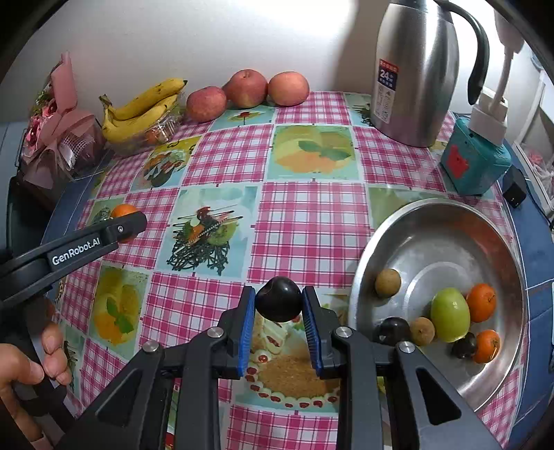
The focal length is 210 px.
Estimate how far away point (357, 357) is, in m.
0.062
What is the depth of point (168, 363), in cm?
6.1
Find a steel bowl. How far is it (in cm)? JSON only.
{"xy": [450, 215], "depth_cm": 17.0}
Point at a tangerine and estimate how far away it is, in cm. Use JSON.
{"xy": [122, 209], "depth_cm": 14.6}
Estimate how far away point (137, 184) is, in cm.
29.7
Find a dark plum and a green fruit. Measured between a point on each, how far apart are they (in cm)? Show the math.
Dark plum: pixel (279, 298), depth ≈ 11.2 cm
Green fruit: pixel (449, 314), depth ≈ 12.5 cm
Offset in the image plane ≈ 14.7 cm
Depth offset = 12.5 - 11.2 = 1.3 cm
Distance = sqrt(offset in the image plane^2 + depth offset^2) = sqrt(14.7^2 + 1.3^2) = 14.8 cm
